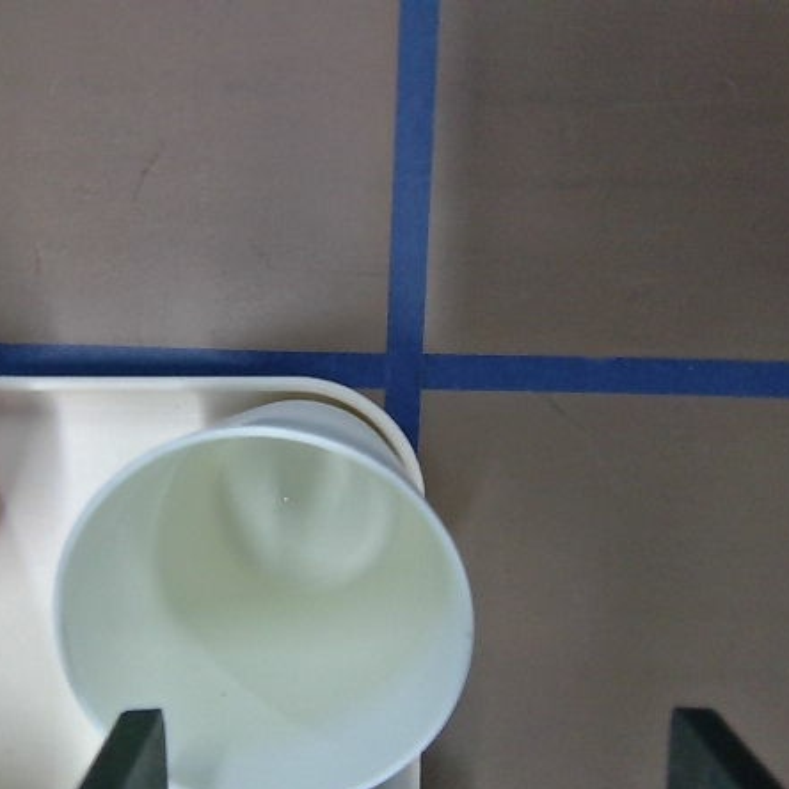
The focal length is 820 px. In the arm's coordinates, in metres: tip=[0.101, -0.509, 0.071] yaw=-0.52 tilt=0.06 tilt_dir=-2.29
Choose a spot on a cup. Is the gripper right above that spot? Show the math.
Cup: at (263, 585)
Where the gripper would land: (425, 725)
Error right in the picture ≈ -0.043 m
Error up in the picture ≈ 0.000 m
Picture right, in the arm's axes = (cos(yaw), sin(yaw)) = (cos(-0.52), sin(-0.52)) = (0.868, -0.497)
Picture up, in the arm's axes = (-sin(yaw), cos(yaw)) = (0.497, 0.868)
Move = error right × picture right + error up × picture up = -0.043 × (0.868, -0.497) + 0.000 × (0.497, 0.868) = (-0.037, 0.021) m
Goal = tip + move = (0.101, -0.509) + (-0.037, 0.021) = (0.064, -0.488) m
Length of the move = √((-0.037)² + 0.021²) = 0.043 m
Lined up (within 0.02 m)? 0.043 ≥ 0.02, so no
